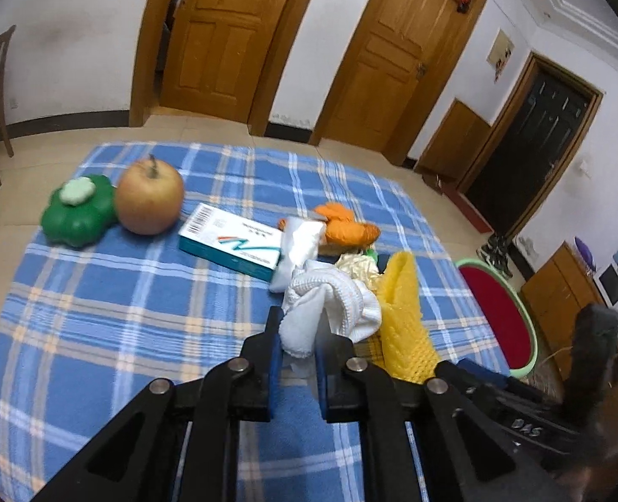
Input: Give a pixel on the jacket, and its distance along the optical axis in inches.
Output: can't see any jacket
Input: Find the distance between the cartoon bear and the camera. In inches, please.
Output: can't see any cartoon bear
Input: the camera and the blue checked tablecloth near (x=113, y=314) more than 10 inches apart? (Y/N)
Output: N
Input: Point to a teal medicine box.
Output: (x=232, y=246)
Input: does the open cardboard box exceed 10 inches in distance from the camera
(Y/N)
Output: open cardboard box not visible
